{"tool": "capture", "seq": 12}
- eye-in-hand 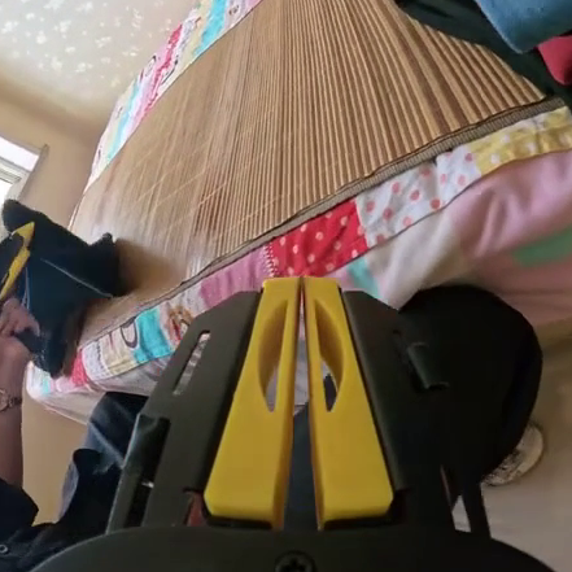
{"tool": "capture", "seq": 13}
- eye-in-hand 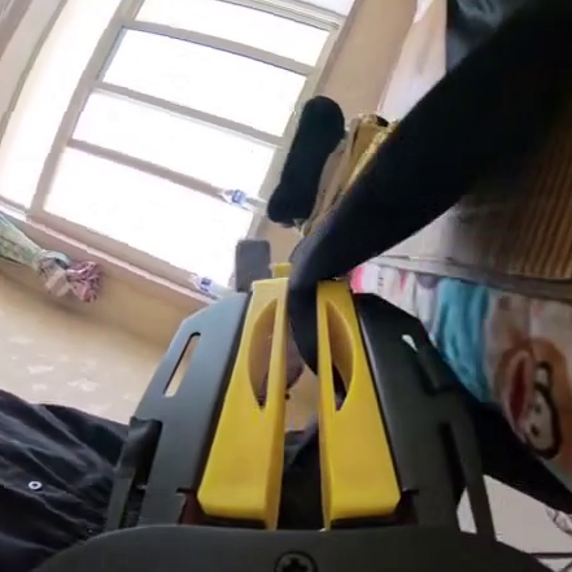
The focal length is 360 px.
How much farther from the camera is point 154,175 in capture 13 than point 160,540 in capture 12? 191.0cm.
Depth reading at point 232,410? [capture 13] 7.6cm.
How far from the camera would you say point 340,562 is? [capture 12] 4.4cm.
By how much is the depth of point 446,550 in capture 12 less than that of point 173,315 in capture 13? 184.8cm.
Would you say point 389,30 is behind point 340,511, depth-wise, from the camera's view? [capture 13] Yes.
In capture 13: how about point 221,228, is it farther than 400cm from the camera No.
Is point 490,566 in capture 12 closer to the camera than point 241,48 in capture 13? Yes.
